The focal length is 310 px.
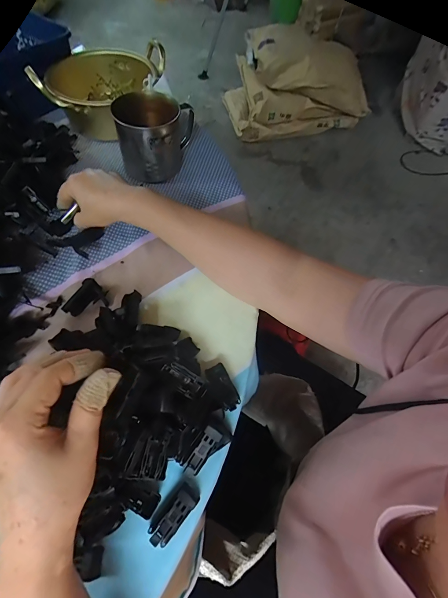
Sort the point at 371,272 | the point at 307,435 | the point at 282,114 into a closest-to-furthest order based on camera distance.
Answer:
1. the point at 307,435
2. the point at 371,272
3. the point at 282,114

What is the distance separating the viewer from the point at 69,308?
1.174 ft

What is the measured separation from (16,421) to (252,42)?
7.872 feet

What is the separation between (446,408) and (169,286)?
288 millimetres

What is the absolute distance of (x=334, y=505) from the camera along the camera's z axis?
0.262 metres

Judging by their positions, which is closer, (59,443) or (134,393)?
(59,443)

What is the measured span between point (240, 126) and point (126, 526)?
2.087 meters

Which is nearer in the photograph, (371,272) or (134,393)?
(134,393)

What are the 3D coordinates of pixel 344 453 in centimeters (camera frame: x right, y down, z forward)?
(10.9, 14.0, 28.1)

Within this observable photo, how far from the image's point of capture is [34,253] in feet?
1.290

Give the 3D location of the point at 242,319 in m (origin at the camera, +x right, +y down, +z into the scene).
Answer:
(0.022, 0.025, 0.371)

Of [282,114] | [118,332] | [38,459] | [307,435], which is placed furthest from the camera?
[282,114]

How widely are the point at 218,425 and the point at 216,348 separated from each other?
3.40 inches

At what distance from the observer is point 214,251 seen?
35.3cm

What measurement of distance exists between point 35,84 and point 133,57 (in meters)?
0.190

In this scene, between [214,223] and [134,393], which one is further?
[214,223]

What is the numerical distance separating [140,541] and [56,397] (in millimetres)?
161

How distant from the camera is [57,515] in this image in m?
0.180

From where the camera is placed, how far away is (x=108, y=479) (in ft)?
0.788

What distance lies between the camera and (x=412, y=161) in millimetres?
2104

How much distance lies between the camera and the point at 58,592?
0.178 meters

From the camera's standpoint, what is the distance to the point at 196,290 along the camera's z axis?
377 millimetres

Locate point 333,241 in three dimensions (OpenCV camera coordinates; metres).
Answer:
(0.536, -0.282, 1.506)
